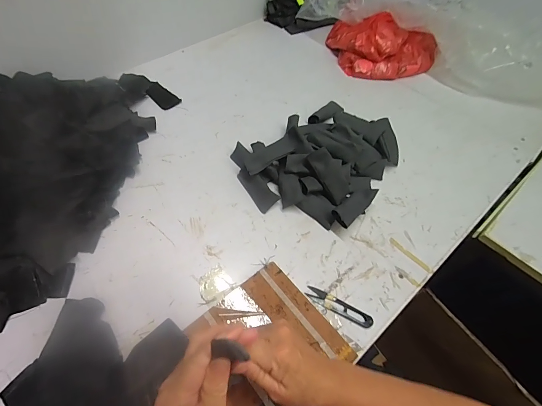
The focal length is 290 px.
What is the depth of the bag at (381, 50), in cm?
80.6
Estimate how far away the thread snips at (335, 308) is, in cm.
44.2
